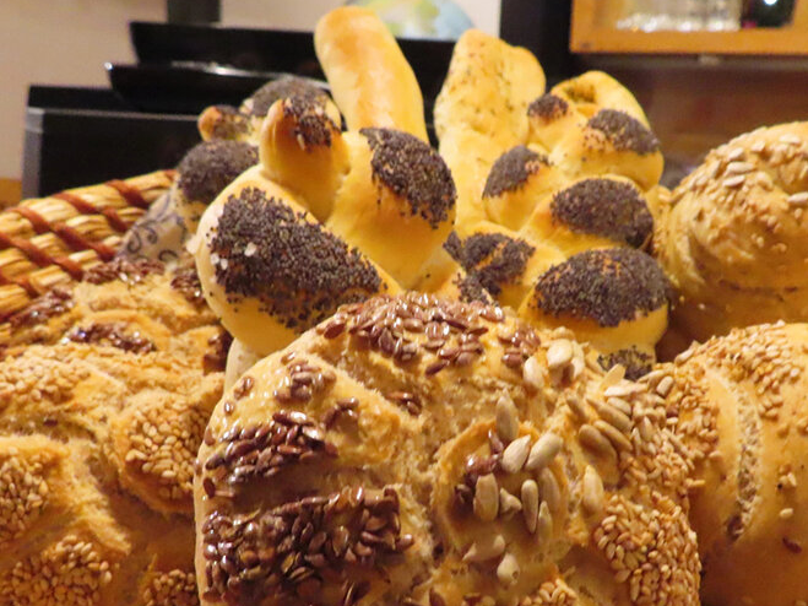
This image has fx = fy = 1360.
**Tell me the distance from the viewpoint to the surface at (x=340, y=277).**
Looks like 311 millimeters.

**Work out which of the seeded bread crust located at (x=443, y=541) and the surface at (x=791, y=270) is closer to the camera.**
It looks like the seeded bread crust located at (x=443, y=541) is nearer.

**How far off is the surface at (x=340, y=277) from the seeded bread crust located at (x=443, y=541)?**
I get 78 millimeters.

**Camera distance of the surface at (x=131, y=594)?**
The depth is 302 millimeters.

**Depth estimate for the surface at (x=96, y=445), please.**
Roughly 306 millimeters from the viewpoint.

